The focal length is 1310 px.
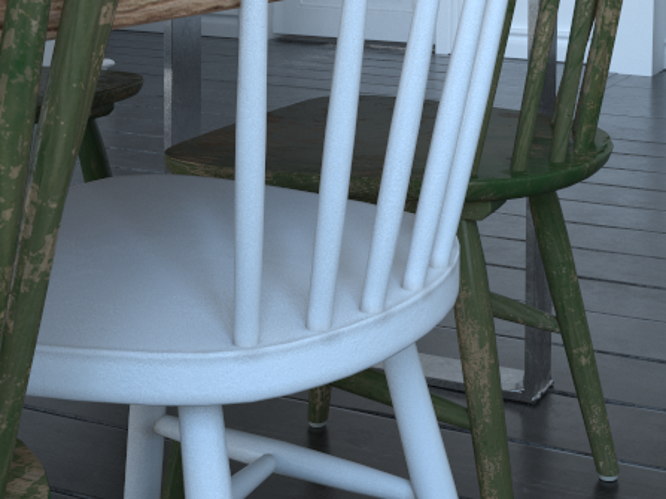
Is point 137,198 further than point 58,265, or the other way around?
point 137,198

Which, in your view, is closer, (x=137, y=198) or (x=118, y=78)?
(x=137, y=198)

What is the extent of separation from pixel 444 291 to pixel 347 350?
0.13 m

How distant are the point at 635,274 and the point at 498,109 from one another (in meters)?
0.91

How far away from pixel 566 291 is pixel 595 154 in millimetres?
248

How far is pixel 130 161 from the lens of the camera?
11.0ft

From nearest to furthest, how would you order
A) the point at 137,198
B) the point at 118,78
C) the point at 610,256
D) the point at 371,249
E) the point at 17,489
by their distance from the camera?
1. the point at 17,489
2. the point at 371,249
3. the point at 137,198
4. the point at 118,78
5. the point at 610,256

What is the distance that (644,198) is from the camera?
2.96 meters

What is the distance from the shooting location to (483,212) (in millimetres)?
1310

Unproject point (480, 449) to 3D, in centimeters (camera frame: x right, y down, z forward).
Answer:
(15, 19, 135)

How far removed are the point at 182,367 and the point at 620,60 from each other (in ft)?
13.2

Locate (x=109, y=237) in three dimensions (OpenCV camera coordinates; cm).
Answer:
(-18, -1, 111)

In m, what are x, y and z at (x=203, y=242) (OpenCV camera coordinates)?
(-0.10, -0.01, 1.09)

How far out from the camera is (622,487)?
165cm

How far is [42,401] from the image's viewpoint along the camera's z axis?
6.38 feet

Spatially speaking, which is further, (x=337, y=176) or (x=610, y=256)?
(x=610, y=256)

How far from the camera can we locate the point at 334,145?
2.73ft

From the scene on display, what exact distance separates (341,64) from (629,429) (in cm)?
113

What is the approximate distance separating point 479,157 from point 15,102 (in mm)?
792

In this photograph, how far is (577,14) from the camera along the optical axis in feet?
4.21

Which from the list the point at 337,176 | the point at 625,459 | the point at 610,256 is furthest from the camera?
the point at 610,256

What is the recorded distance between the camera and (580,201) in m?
2.95

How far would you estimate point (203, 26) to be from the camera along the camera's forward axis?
5670 mm
